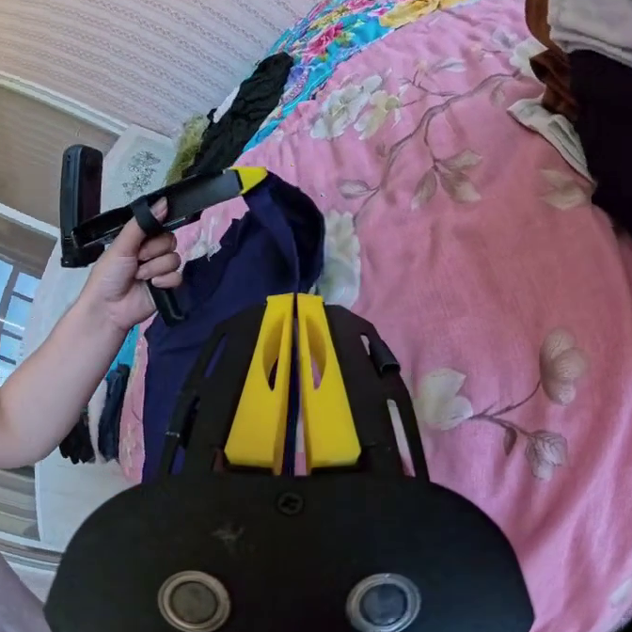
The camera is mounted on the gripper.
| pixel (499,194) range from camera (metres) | 0.159 |
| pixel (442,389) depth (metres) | 0.160 |
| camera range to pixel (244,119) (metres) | 0.638 |
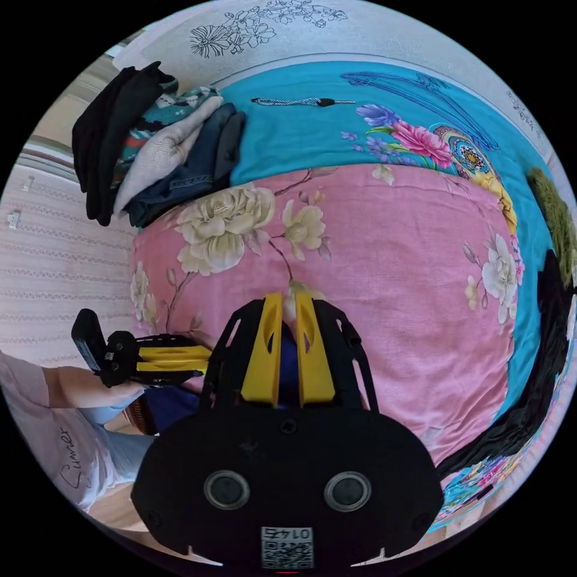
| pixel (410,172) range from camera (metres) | 0.166 |
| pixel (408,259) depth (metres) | 0.167 |
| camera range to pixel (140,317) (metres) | 0.308 |
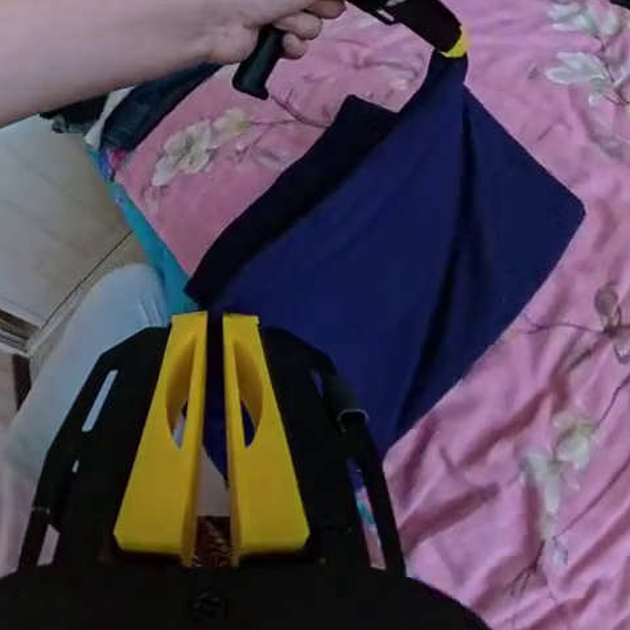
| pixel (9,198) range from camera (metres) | 0.953 |
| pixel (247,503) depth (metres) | 0.064 |
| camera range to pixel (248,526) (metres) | 0.060 |
